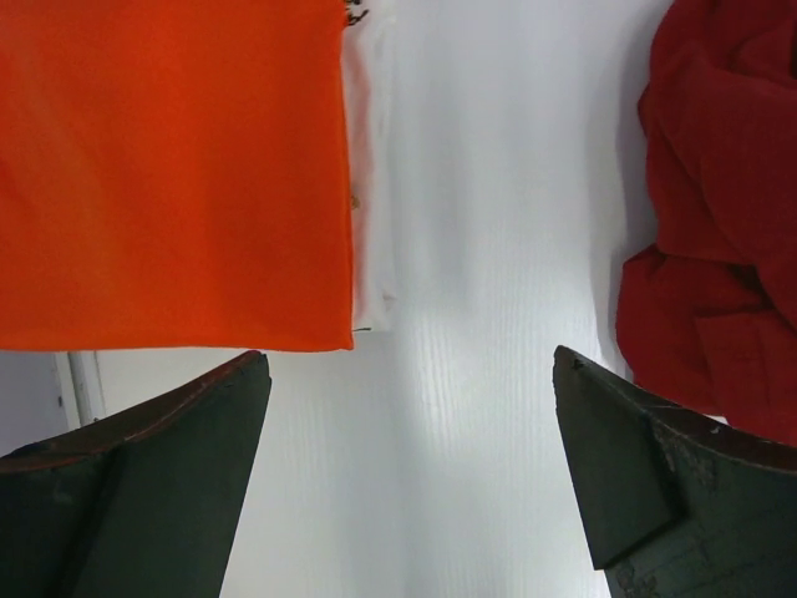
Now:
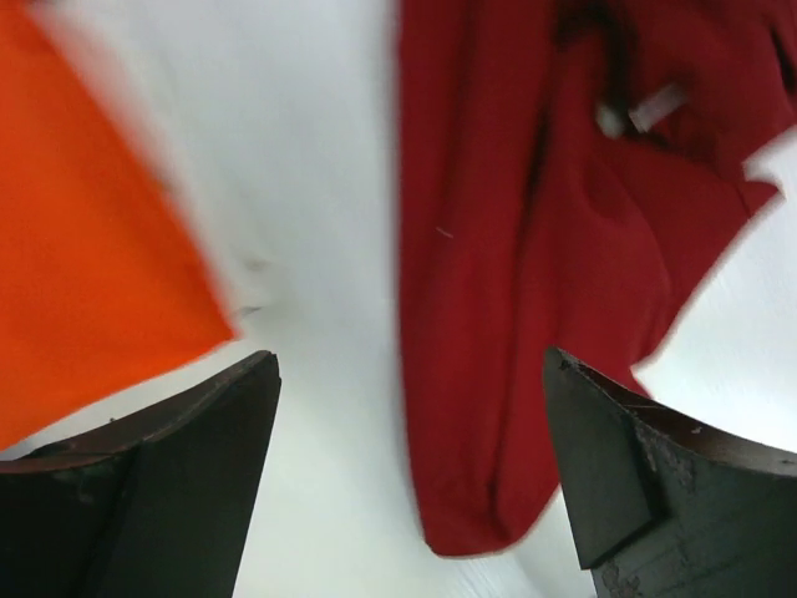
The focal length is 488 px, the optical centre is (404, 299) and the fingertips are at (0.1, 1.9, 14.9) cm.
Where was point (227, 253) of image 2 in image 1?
[373, 278]
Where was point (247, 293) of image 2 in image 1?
[374, 314]
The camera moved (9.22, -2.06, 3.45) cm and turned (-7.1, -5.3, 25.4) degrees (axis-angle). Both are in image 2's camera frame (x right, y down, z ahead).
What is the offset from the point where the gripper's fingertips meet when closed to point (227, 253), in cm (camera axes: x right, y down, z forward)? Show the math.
Same point in image 1: (373, 278)
Lens distortion: small
Without the rotation = (373, 278) rotated by (7.1, 5.3, -25.4) degrees = (397, 225)
Shift in x = 397 − 227 = 170 px
Pixels from centre = 397 − 404 = -7 px
Depth = (focal length × move right − pixels from centre × move ahead) / shift = (488 × 9.22 − (-7) × 3.45) / 170 = (4499.36 − (-24.15)) / 170 = 4523.51 / 170 = 26.6 cm
Right of the camera = (x − centre x) × depth / focal length = (227 − 404) × 26.6 / 488 = -9.6 cm
Down from the camera = (y − centre y) × depth / focal length = (253 − 299) × 26.6 / 488 = -2.5 cm
Offset = (right, down, depth) − fingertips = (-9.6, -2.5, 26.6) − (0.1, 1.9, 14.9) = (-9.7, -4.4, 11.7) cm
If I closed now, would that point be between the fingertips? no
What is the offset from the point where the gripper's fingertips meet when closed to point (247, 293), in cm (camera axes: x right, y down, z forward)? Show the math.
Same point in image 1: (374, 314)
Lens distortion: small
Without the rotation = (374, 314) rotated by (7.1, 5.3, -25.4) degrees = (414, 257)
Shift in x = 414 − 247 = 167 px
Pixels from centre = 414 − 404 = 10 px
Depth = (focal length × move right − pixels from centre × move ahead) / shift = (488 × 9.22 − 10 × 3.45) / 167 = (4499.36 − 34.5) / 167 = 4464.86 / 167 = 26.7 cm
Right of the camera = (x − centre x) × depth / focal length = (247 − 404) × 26.7 / 488 = -8.6 cm
Down from the camera = (y − centre y) × depth / focal length = (293 − 299) × 26.7 / 488 = -0.3 cm
Offset = (right, down, depth) − fingertips = (-8.6, -0.3, 26.7) − (0.1, 1.9, 14.9) = (-8.7, -2.2, 11.8) cm
If I closed now, would that point be between the fingertips? no
